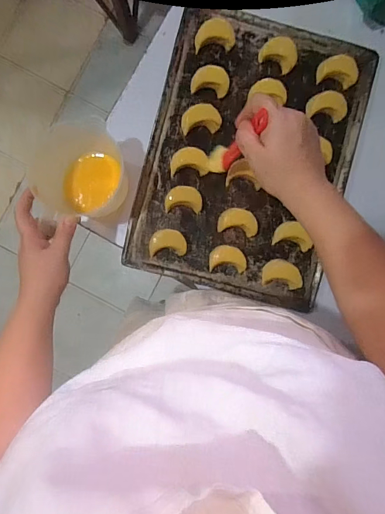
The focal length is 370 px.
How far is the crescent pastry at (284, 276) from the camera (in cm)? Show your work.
Opposite edges: (262, 270), (302, 278)
Real size ≈ 6.8 cm
Size in the image = √((302 - 262)² + (278 - 270)²) = 41 px
Distance = focal length × real size / size in the image = 370 × 6.8 / 41 = 61.4 cm
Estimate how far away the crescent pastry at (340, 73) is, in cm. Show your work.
Opposite edges: (316, 72), (358, 72)
Real size ≈ 7.1 cm
Size in the image = 358 - 316 = 42 px
Distance = focal length × real size / size in the image = 370 × 7.1 / 42 = 62.5 cm
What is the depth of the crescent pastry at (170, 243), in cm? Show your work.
Opposite edges: (148, 243), (186, 243)
Real size ≈ 6.2 cm
Size in the image = 186 - 148 = 38 px
Distance = focal length × real size / size in the image = 370 × 6.2 / 38 = 60.4 cm
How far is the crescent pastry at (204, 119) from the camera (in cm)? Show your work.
Opposite edges: (181, 119), (222, 119)
Real size ≈ 6.7 cm
Size in the image = 222 - 181 = 41 px
Distance = focal length × real size / size in the image = 370 × 6.7 / 41 = 60.5 cm
